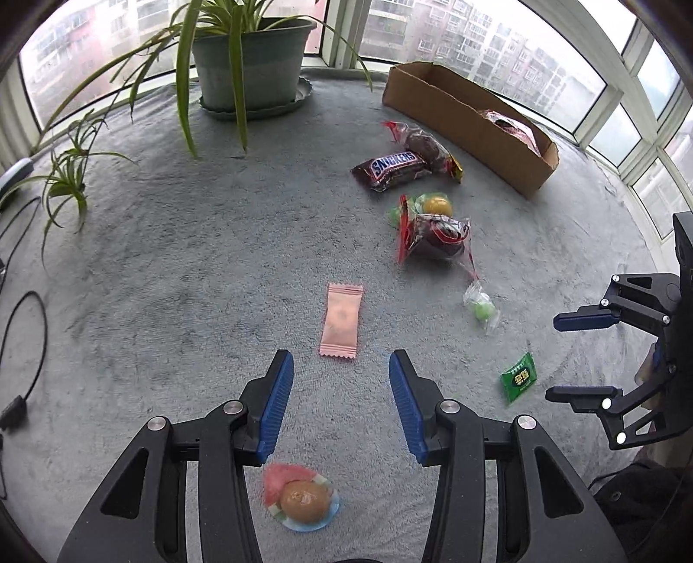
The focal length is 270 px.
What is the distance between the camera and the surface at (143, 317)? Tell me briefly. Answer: Roughly 5.8 inches from the viewpoint.
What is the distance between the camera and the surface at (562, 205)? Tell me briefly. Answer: Roughly 12.0 inches from the viewpoint.
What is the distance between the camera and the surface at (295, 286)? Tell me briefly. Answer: Roughly 6.9 inches from the viewpoint.
